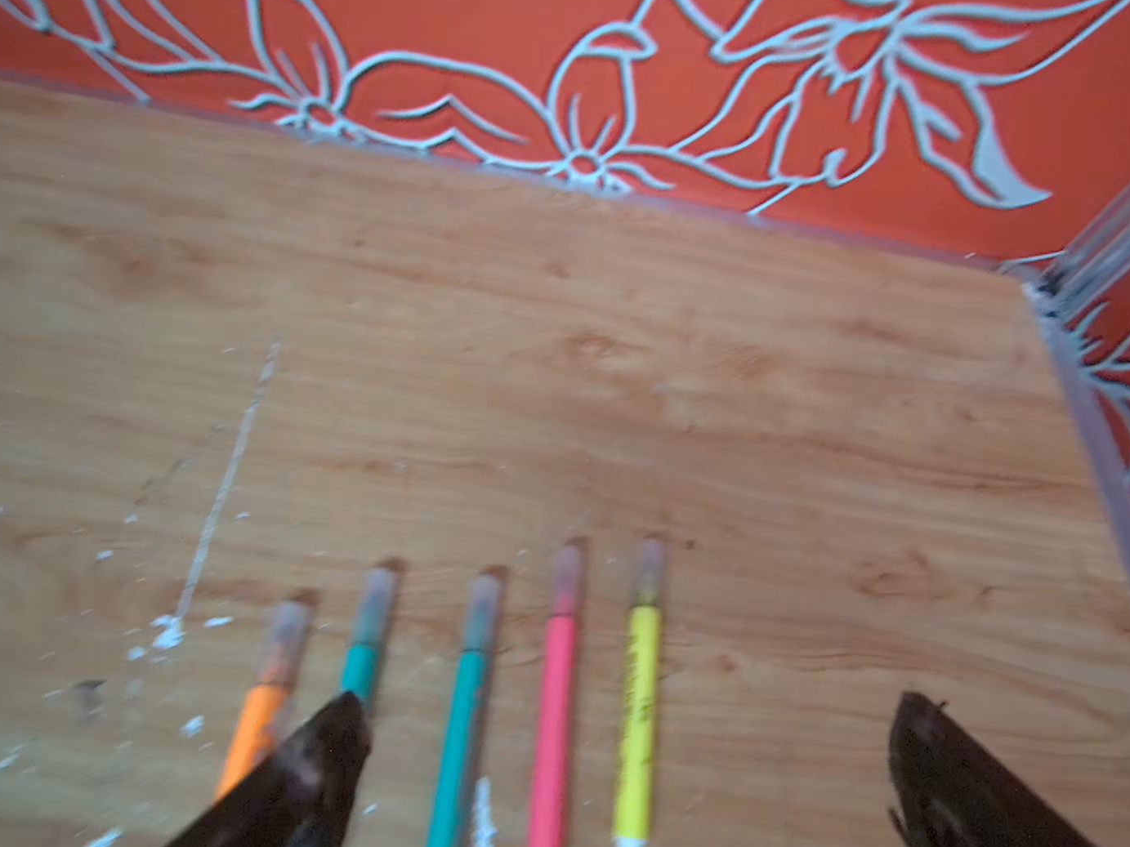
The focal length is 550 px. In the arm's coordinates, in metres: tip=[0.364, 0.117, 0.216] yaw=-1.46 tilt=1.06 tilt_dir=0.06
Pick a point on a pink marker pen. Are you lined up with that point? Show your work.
Pink marker pen: at (547, 799)
Going straight down, the gripper lands at: (581, 775)
Offset right in the image ≈ -0.015 m
Offset up in the image ≈ -0.008 m
Image right, in the arm's axes = (cos(yaw), sin(yaw)) = (cos(-1.46), sin(-1.46)) = (0.111, -0.994)
Image up, in the arm's axes = (-sin(yaw), cos(yaw)) = (0.994, 0.111)
Move = offset right × image right + offset up × image up = -0.015 × (0.111, -0.994) + (-0.008) × (0.994, 0.111) = (-0.010, 0.014) m
New position = tip + move = (0.364, 0.117) + (-0.010, 0.014) = (0.354, 0.131) m
Length of the move = √((-0.010)² + 0.014²) = 0.017 m
Lined up (within 0.02 m)? 0.017 < 0.02, so yes
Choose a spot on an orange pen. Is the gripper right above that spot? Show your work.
Orange pen: at (243, 747)
Going straight down, the gripper lands at: (581, 775)
Offset right in the image ≈ -0.151 m
Offset up in the image ≈ 0.011 m
Image right, in the arm's axes = (cos(yaw), sin(yaw)) = (cos(-1.46), sin(-1.46)) = (0.111, -0.994)
Image up, in the arm's axes = (-sin(yaw), cos(yaw)) = (0.994, 0.111)
Move = offset right × image right + offset up × image up = -0.151 × (0.111, -0.994) + 0.011 × (0.994, 0.111) = (-0.006, 0.151) m
New position = tip + move = (0.364, 0.117) + (-0.006, 0.151) = (0.358, 0.268) m
Length of the move = √((-0.006)² + 0.151²) = 0.151 m
Lined up (within 0.02 m)? 0.151 ≥ 0.02, so no
